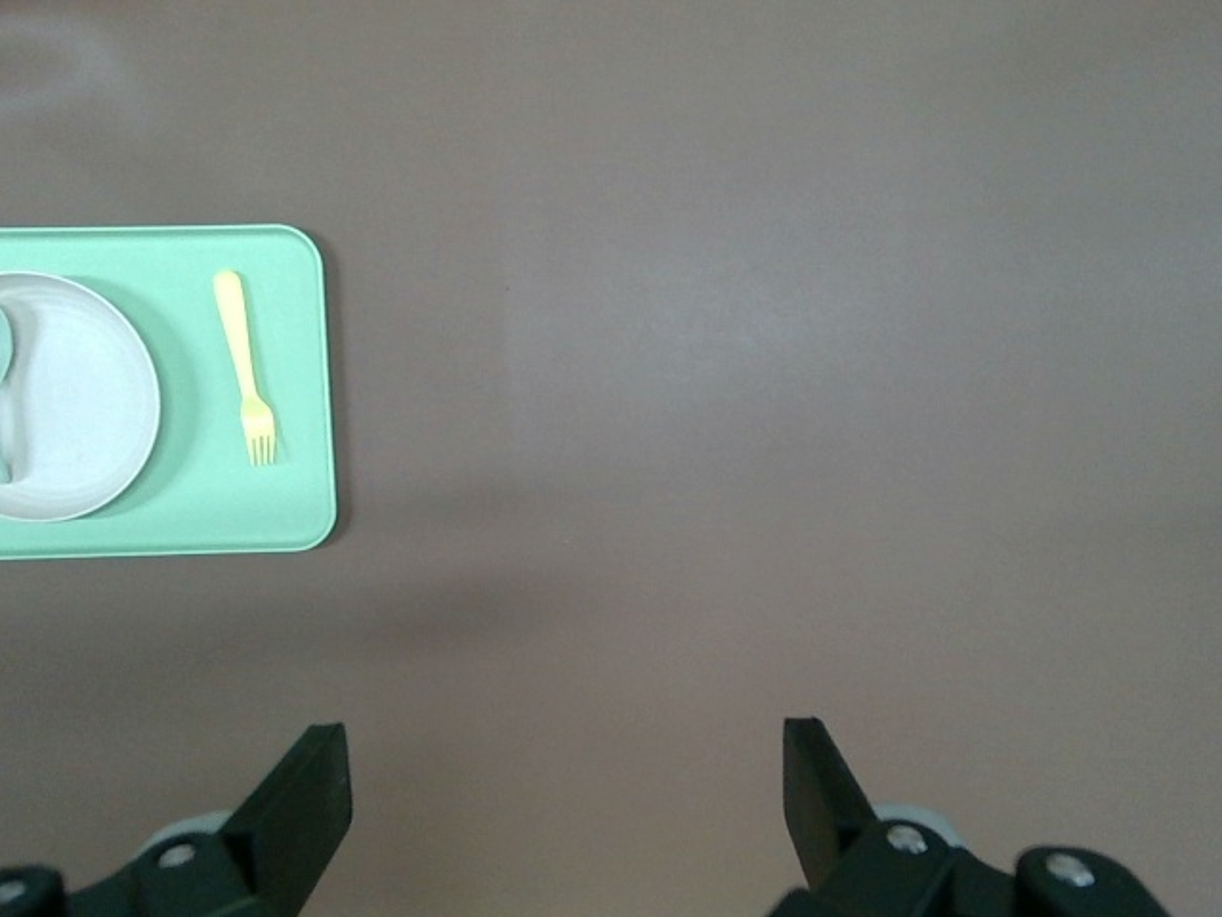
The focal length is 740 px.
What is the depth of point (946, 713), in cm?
65.6
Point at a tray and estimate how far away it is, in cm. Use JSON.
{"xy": [197, 501], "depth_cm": 61.2}
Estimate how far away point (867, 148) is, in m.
0.606
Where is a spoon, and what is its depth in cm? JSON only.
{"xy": [6, 333], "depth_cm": 57.9}
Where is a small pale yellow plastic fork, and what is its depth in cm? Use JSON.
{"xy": [226, 285], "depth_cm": 59.3}
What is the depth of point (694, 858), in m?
0.661
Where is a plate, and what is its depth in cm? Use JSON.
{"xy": [79, 390], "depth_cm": 59.8}
